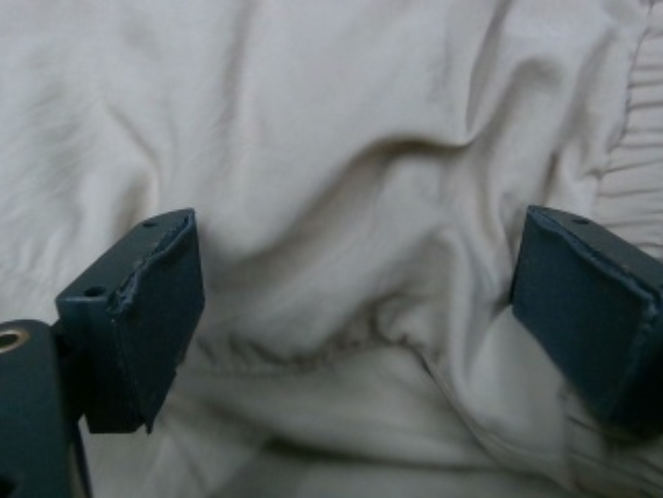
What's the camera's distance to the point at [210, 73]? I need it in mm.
Its depth is about 146 millimeters.

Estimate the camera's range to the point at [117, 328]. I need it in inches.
Depth: 2.8 inches.

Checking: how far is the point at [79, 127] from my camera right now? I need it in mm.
148 millimeters.

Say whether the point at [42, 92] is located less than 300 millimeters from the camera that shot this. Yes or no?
yes

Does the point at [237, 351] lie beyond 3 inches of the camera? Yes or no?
yes

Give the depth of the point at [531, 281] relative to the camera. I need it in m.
That's 0.098 meters.

